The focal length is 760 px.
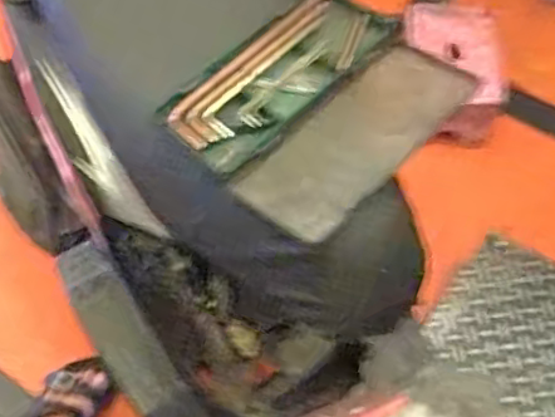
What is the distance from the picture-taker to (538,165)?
1.767 metres

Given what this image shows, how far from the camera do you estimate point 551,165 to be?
1750 mm

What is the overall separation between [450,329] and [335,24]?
91.3cm

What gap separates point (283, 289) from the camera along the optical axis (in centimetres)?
75.8

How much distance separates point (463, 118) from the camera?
5.731 ft

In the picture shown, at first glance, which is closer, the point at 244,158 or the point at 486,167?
the point at 244,158

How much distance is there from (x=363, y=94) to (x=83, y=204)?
0.342 m

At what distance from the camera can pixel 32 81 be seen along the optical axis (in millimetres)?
845

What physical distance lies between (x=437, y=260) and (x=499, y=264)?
0.387 ft

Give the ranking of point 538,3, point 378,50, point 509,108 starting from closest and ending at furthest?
point 378,50 → point 509,108 → point 538,3

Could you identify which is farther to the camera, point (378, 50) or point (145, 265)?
point (145, 265)

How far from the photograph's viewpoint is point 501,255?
1.662 metres

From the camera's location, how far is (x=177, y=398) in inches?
41.37

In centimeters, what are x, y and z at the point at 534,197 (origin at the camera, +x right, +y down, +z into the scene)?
(52.0, -2.3, 170.6)

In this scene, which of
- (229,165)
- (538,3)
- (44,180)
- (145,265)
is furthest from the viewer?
(538,3)

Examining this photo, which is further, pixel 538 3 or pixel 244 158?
pixel 538 3

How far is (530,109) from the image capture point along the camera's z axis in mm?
1911

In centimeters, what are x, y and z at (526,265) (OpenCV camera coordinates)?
(48.6, 11.3, 164.4)

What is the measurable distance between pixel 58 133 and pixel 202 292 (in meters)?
0.242

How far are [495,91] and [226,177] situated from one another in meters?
1.074

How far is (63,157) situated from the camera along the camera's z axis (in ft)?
2.751

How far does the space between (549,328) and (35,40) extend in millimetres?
1146

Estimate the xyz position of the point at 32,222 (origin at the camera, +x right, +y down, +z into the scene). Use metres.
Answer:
(-0.395, 0.024, 1.184)
